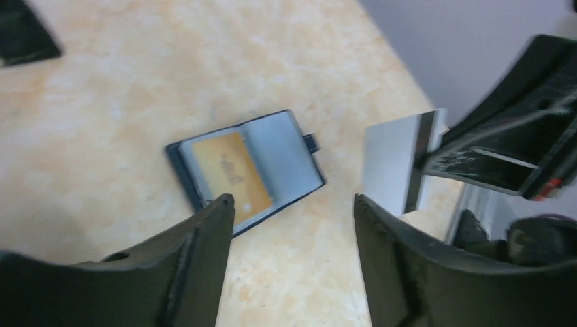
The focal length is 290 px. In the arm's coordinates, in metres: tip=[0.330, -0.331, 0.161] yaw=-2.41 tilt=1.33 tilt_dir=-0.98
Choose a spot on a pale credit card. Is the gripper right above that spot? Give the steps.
Pale credit card: at (394, 160)
Spot straight below the gripper: (211, 242)
Error right in the picture ≈ 0.069 m
Error up in the picture ≈ 0.035 m
Picture right, in the arm's axes = (cos(yaw), sin(yaw)) = (cos(-2.41), sin(-2.41)) = (-0.744, -0.668)
Picture up, in the arm's axes = (-sin(yaw), cos(yaw)) = (0.668, -0.744)
Move = error right × picture right + error up × picture up = 0.069 × (-0.744, -0.668) + 0.035 × (0.668, -0.744) = (-0.028, -0.072) m
New position = tip + move = (0.330, -0.331) + (-0.028, -0.072) = (0.302, -0.403) m
Distance to move = √((-0.028)² + (-0.072)²) = 0.077 m
Lined up (within 0.02 m)? 0.077 ≥ 0.02, so no
